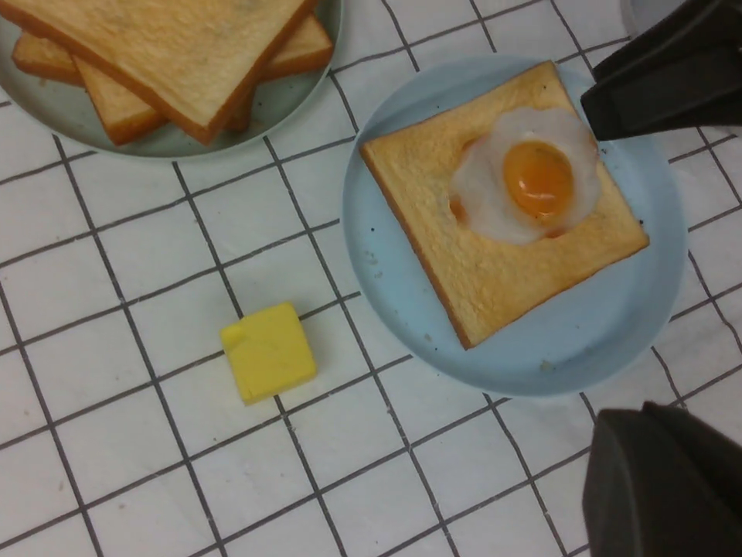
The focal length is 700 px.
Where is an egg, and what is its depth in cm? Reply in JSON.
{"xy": [527, 182], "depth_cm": 35.5}
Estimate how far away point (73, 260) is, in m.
0.339
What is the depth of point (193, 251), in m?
0.349
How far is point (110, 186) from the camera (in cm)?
35.1
